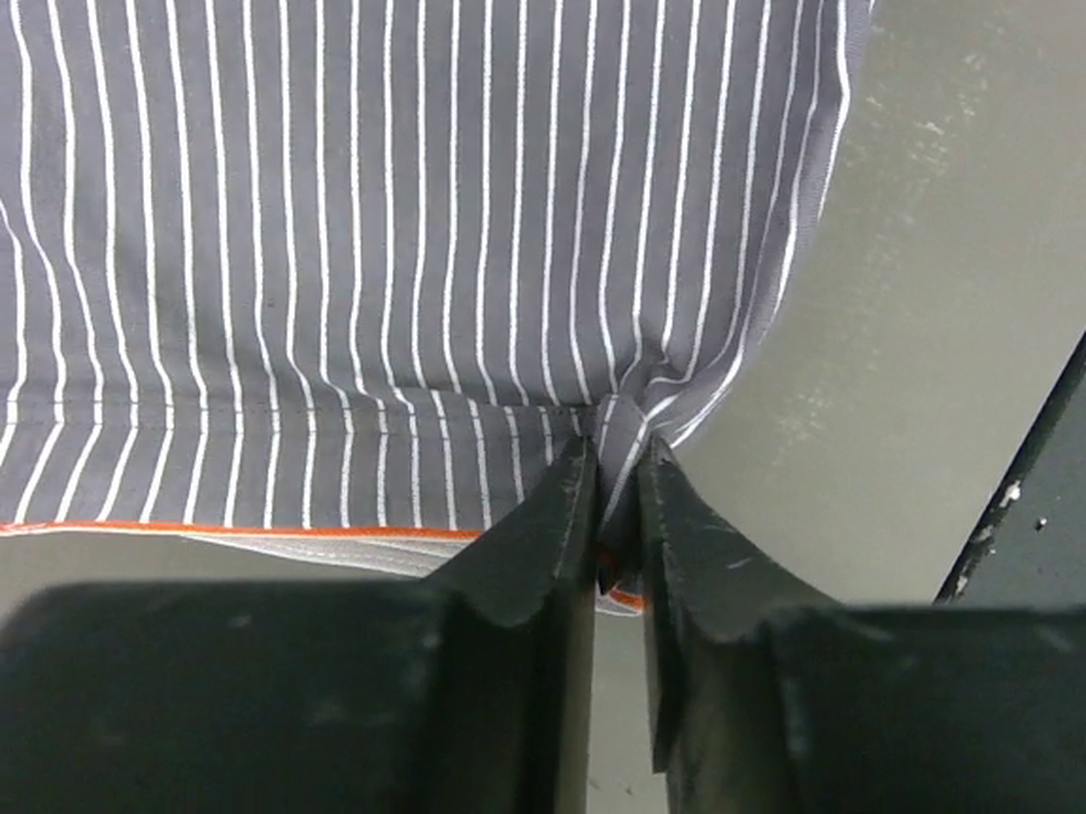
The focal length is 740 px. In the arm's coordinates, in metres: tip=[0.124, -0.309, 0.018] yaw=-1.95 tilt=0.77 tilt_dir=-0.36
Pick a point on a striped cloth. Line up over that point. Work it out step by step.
Striped cloth: at (388, 201)
Going straight down, the gripper lands at: (618, 456)
Offset right in the image: about -0.044 m
Offset up in the image: about 0.051 m
Image right, in the arm's axes = (cos(yaw), sin(yaw)) = (cos(-1.95), sin(-1.95)) = (-0.370, -0.929)
Image up, in the arm's axes = (-sin(yaw), cos(yaw)) = (0.929, -0.370)
Move = offset right * image right + offset up * image up = -0.044 * (-0.370, -0.929) + 0.051 * (0.929, -0.370) = (0.064, 0.022) m
New position = tip + move = (0.124, -0.309) + (0.064, 0.022) = (0.188, -0.287) m
Length of the move = sqrt(0.064^2 + 0.022^2) = 0.068 m
Lined up to begin with (within 0.02 m)? 0.068 >= 0.02, so no
